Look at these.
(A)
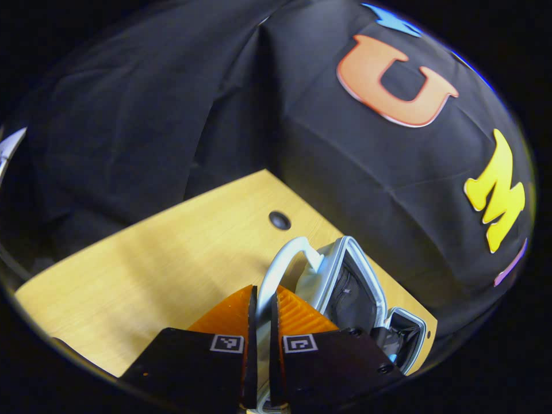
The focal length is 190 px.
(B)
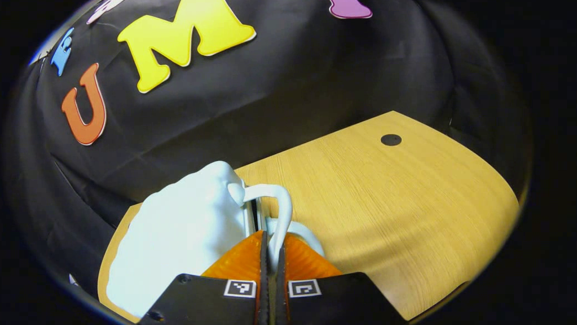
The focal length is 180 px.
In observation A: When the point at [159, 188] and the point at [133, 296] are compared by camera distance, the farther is the point at [159, 188].
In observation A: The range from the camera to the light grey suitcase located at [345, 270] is 26 centimeters.
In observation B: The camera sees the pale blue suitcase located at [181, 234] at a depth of 12 centimeters.
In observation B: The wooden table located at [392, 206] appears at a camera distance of 26 centimeters.
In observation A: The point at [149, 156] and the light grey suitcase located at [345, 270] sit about 56 centimeters from each other.
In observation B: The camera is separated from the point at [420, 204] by 23 centimeters.
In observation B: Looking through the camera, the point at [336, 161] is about 40 centimeters away.
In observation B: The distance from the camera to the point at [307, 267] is 9 centimeters.
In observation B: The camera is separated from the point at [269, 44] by 31 centimeters.
